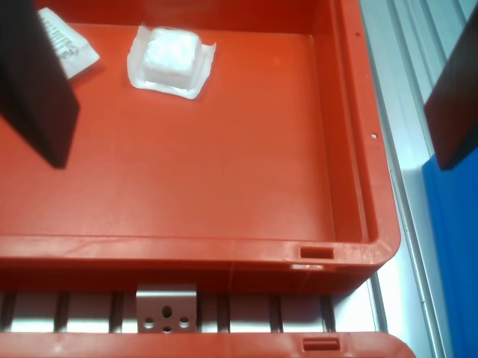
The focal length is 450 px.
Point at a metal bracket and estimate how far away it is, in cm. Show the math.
Position in the image: (165, 306)
Edges: (137, 309), (196, 309)
Apparent size = 196 − 137 = 59 px
Actual size ≈ 4.0 cm
Depth = focal length × actual size ÷ apparent size = 450 × 4.0 ÷ 59 = 30.5 cm
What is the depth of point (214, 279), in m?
0.316
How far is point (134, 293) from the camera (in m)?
0.346
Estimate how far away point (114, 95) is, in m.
0.432
